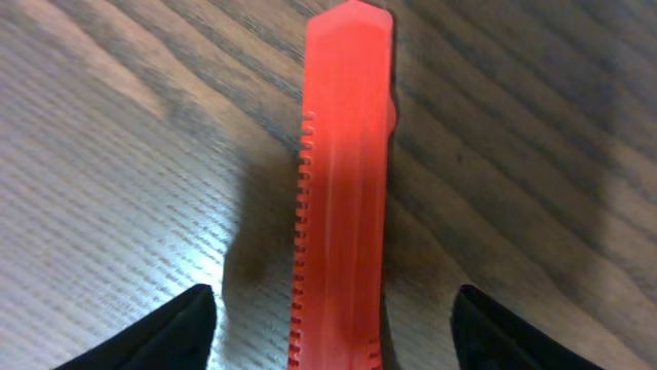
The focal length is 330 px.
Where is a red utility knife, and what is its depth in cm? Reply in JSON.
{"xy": [347, 124], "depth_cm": 8.9}
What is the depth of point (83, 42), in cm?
10.0
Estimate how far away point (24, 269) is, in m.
0.107
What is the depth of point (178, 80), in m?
0.101
